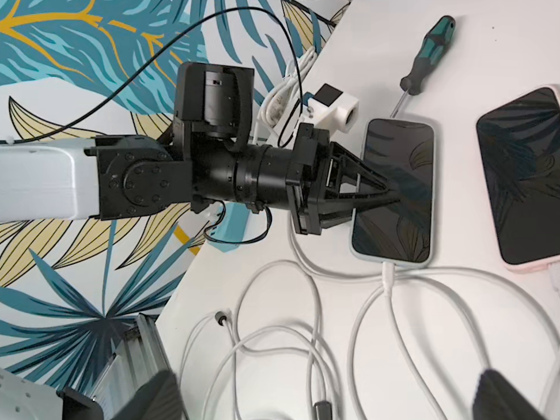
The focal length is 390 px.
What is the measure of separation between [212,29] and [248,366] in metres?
0.523

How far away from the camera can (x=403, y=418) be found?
300 mm

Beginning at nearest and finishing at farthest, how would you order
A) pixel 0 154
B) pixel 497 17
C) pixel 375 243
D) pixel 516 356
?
pixel 516 356
pixel 0 154
pixel 375 243
pixel 497 17

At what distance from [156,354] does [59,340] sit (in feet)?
0.628

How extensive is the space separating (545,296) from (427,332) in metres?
0.092

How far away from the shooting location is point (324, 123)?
0.398 m

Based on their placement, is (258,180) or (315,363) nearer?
(258,180)

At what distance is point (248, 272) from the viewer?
552 millimetres

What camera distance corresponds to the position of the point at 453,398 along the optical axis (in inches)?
10.94

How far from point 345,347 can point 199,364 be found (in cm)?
24.7

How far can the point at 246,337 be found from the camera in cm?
47.9

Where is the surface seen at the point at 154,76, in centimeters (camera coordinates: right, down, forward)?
(-20.7, -21.2, 66.5)

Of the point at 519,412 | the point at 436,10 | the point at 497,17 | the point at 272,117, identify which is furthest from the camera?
the point at 272,117

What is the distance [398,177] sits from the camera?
1.281 feet

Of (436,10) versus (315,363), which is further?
(436,10)

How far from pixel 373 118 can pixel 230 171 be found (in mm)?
249

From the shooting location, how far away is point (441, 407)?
283 mm

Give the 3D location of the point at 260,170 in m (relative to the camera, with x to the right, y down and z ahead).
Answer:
(-0.013, -0.030, 0.309)

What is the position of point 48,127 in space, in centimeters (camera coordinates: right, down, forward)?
(-34.3, -12.0, 62.1)

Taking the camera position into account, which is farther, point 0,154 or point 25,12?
point 25,12

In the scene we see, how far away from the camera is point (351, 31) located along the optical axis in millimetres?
650

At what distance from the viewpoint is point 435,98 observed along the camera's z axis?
1.379 feet

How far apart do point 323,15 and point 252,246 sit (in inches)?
19.21
